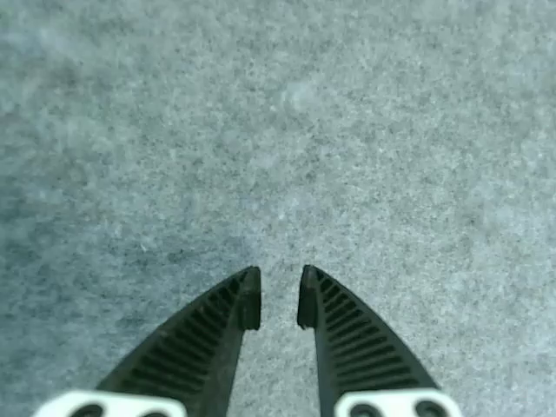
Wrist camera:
Operator: Give the 3D distance separating pixel (23, 266) and pixel (483, 286). [mm] Leave out the unit.
Robot: 190
Operator: Let me know the depth of pixel (288, 175). [mm] Leave out the unit.
Robot: 164
Operator: Not the pixel distance, the real one: how far is pixel (294, 338) from pixel (113, 31)? [mm] Leave out the unit.
Robot: 138
Operator: How far does pixel (309, 183) lie from the point of view of this shot? [mm] Leave out the unit.
Robot: 167
Operator: I want to know how far pixel (294, 338) is from the camera. [mm] Leave out the unit.
Robot: 157
Operator: What's the distance to pixel (483, 286) from the camera position? [mm] Leave out the unit.
Robot: 185
